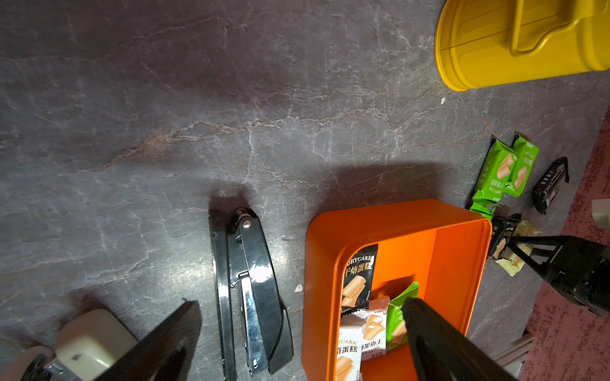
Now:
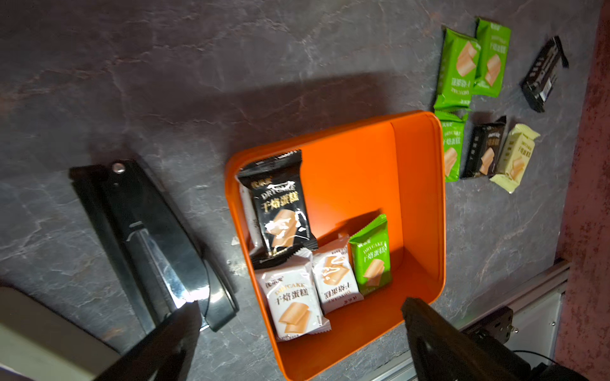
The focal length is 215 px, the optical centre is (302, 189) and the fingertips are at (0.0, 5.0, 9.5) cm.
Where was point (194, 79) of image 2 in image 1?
[309, 147]
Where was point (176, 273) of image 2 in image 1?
[258, 318]
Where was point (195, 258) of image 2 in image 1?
[276, 308]
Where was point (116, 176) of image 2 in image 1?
[242, 229]
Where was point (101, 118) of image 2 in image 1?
[229, 168]
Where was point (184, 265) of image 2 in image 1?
[266, 313]
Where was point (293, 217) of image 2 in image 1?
[362, 282]
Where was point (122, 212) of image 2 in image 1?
[236, 261]
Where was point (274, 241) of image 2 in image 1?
[344, 301]
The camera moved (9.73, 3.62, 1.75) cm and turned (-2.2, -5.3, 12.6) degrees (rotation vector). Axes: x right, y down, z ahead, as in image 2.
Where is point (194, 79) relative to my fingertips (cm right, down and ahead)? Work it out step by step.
Match in image 1: (309, 147)
Lens distortion: small
With the camera's turn undone = (309, 147) rotated by (2.2, 5.3, -12.6) degrees = (319, 135)
Parallax in x = 319 − 194 = 125 px
Pixels from centre = 319 − 302 = 17 px
Depth = (focal length × move right − pixels from centre × move ahead) / parallax = (215 × 9.73 − 17 × 1.75) / 125 = (2091.95 − 29.75) / 125 = 2062.2 / 125 = 16.5 cm
Right of the camera ≈ -8.3 cm
Down from the camera ≈ -7.9 cm
From the fingertips = (right, down, depth) − fingertips = (-8.3, -7.9, 16.5) − (0.0, 5.0, 9.5) = (-8.3, -12.9, 7.0) cm
Would closing now pinch that exact spot? no
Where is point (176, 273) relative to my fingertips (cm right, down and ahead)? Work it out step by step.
Match in image 1: (258, 318)
Lens distortion: small
With the camera's turn undone = (258, 318) rotated by (2.2, 5.3, -12.6) degrees = (306, 310)
Parallax in x = 306 − 176 = 130 px
Pixels from centre = 306 − 302 = 4 px
Depth = (focal length × move right − pixels from centre × move ahead) / parallax = (215 × 9.73 − 4 × 1.75) / 130 = (2091.95 − 7) / 130 = 2084.95 / 130 = 16.0 cm
Right of the camera ≈ -9.4 cm
Down from the camera ≈ 5.9 cm
From the fingertips = (right, down, depth) − fingertips = (-9.4, 5.9, 16.0) − (0.0, 5.0, 9.5) = (-9.4, 0.9, 6.5) cm
Would closing now pinch that exact spot? no
